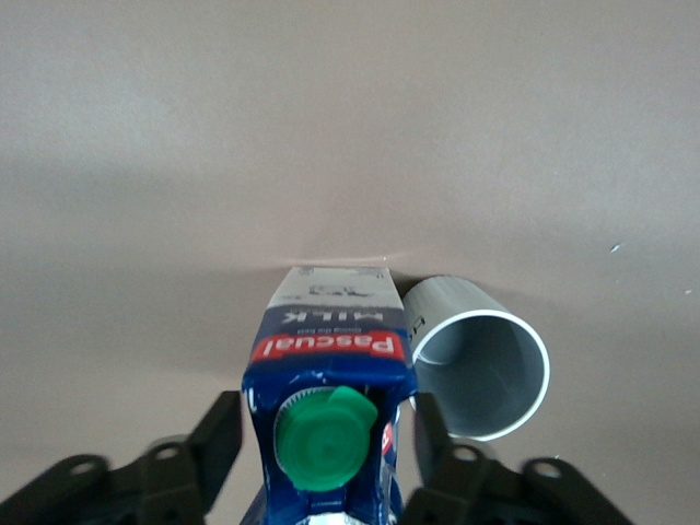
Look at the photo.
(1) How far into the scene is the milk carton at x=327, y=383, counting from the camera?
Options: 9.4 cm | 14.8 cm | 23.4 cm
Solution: 14.8 cm
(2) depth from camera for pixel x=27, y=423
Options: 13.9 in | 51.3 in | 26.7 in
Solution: 13.9 in
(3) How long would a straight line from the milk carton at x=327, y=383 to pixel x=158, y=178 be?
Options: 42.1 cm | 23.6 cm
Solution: 23.6 cm
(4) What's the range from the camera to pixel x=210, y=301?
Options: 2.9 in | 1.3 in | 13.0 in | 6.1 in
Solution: 13.0 in
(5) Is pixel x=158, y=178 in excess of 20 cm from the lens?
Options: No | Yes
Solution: Yes
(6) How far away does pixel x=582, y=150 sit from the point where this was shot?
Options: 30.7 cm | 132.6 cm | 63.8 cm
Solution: 30.7 cm
